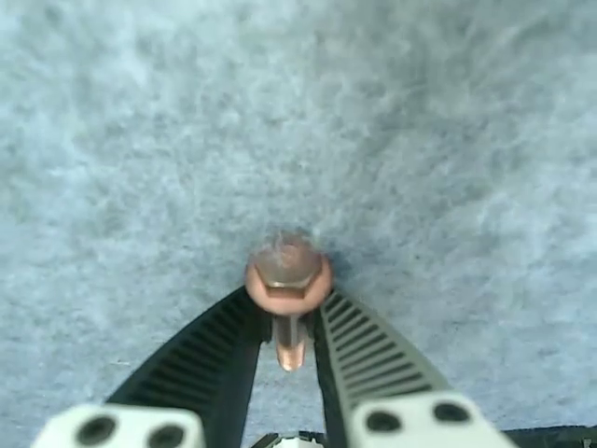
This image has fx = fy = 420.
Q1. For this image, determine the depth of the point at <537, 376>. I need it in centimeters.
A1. 17.4cm

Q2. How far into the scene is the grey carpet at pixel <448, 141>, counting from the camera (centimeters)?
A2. 8.3cm

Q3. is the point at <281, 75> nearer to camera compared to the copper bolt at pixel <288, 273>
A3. Yes

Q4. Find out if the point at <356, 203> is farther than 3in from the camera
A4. Yes

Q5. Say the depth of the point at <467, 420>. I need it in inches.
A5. 2.8in

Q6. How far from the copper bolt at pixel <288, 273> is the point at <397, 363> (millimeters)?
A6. 34mm

